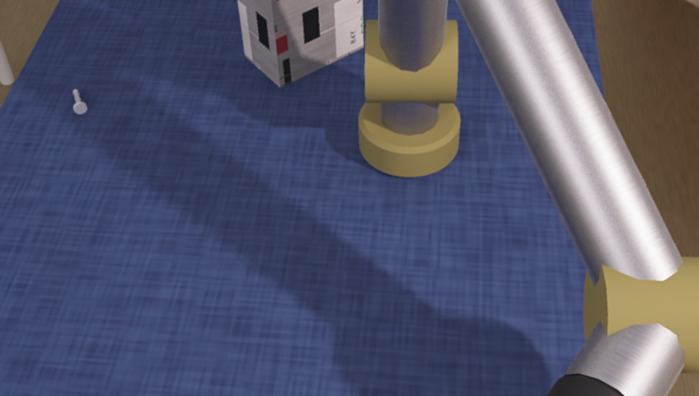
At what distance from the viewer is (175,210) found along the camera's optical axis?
0.780 m

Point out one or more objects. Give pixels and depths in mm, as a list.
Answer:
- bolt (78, 104): 860 mm

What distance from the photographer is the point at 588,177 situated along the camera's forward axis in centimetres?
51.7

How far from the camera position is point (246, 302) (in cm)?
71.1

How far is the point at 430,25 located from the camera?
26.91 inches

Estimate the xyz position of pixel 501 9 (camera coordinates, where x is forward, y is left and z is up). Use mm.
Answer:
(523, -85, 106)

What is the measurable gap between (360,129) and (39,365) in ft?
1.044

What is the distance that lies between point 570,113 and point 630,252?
8.3cm

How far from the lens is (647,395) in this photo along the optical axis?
1.603 feet

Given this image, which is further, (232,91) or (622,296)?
(232,91)

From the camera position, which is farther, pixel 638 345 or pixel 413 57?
pixel 413 57

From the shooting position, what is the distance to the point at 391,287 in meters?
0.717

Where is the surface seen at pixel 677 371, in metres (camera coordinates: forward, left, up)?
(0.508, -0.178, -0.094)

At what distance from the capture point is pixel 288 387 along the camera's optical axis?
2.159 ft

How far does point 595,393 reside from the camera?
0.481 metres

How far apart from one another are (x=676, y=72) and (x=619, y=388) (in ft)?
5.240

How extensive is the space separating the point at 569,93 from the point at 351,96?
379mm

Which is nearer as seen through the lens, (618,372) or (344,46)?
(618,372)
